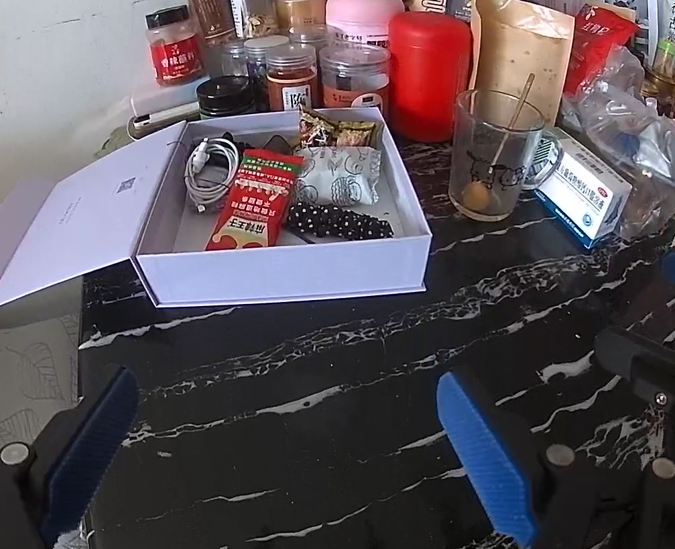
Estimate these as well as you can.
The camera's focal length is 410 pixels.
In the comparison between pixel (94, 252) and pixel (203, 231), the closer to the camera is pixel (94, 252).
For pixel (454, 77) versus pixel (525, 266), the deeper object is pixel (454, 77).
The estimated depth of pixel (192, 86) from the camera is 50.4 cm.
